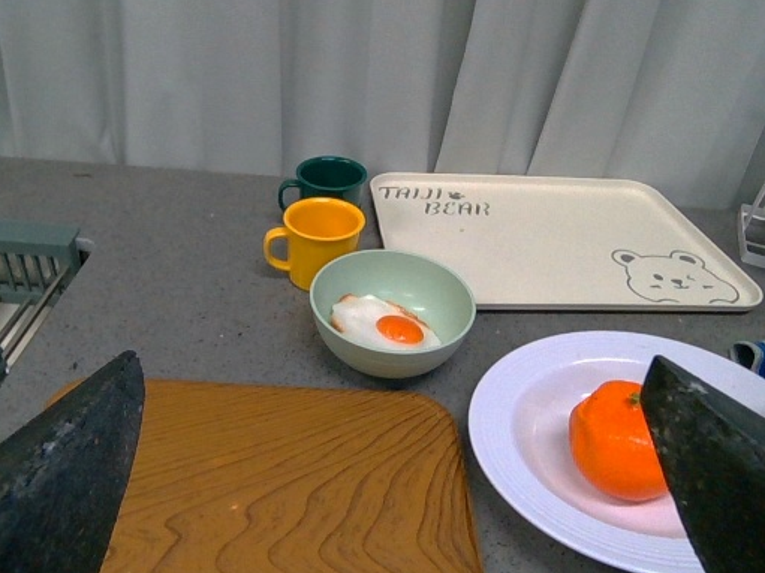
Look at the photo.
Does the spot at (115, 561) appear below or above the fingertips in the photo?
In the photo, the spot at (115, 561) is below the fingertips.
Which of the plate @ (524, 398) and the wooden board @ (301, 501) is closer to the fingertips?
The wooden board.
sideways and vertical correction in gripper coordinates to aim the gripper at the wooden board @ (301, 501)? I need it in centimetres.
In the gripper's frame, pointing the fingers straight at the wooden board @ (301, 501) calls for a shift of 2.9 centimetres to the left and 24.6 centimetres down.
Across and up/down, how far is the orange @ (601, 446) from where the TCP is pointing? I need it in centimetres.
16.0 centimetres to the right and 22.1 centimetres down should do it.
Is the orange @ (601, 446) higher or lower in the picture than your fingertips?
The orange @ (601, 446) is lower in the picture.
